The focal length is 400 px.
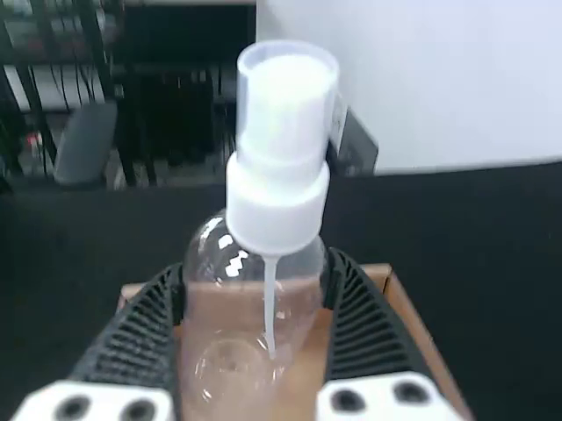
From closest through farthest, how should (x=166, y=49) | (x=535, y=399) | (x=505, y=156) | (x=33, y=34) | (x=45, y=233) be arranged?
1. (x=535, y=399)
2. (x=45, y=233)
3. (x=505, y=156)
4. (x=33, y=34)
5. (x=166, y=49)

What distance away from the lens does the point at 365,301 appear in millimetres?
105

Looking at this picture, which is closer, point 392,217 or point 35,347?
point 35,347

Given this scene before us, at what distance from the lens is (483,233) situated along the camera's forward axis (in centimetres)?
34.2

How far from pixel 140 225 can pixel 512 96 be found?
0.549m

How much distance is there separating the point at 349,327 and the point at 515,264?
0.279m

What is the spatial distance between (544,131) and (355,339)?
0.576 meters

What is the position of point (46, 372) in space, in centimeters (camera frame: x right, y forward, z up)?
(-14.1, 24.7, -10.3)

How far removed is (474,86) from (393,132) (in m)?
0.269

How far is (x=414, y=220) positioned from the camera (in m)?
0.362

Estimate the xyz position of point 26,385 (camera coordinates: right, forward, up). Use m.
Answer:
(-0.151, 0.241, -0.109)

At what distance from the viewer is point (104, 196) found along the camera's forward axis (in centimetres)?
38.0

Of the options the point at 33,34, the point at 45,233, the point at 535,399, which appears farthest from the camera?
the point at 33,34

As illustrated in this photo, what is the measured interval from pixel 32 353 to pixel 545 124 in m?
0.622

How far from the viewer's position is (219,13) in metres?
1.373

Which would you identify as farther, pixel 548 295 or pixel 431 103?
pixel 431 103

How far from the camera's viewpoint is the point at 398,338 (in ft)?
0.294

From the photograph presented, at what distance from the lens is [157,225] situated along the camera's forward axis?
0.348m

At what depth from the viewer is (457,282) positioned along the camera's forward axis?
0.304m

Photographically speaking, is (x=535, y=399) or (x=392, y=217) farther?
(x=392, y=217)

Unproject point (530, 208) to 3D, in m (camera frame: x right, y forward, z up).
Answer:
(0.233, 0.366, -0.002)

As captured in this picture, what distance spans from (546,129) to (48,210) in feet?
1.977

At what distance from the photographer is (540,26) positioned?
20.63 inches
